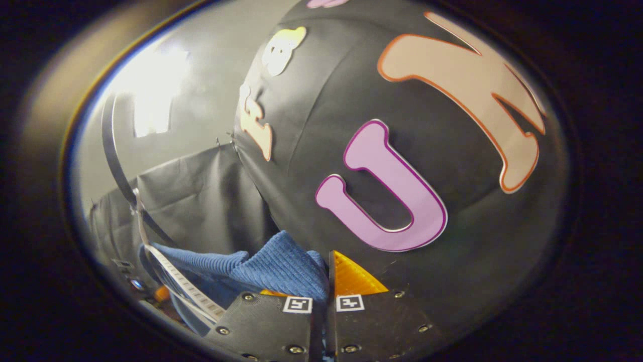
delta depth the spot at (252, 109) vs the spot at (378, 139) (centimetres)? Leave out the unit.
29.9
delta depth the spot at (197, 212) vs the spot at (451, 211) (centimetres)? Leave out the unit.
36.8
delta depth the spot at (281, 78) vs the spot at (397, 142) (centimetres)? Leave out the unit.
16.0
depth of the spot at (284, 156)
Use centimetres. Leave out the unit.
48.7
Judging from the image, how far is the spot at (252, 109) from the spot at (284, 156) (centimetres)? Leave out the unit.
29.3
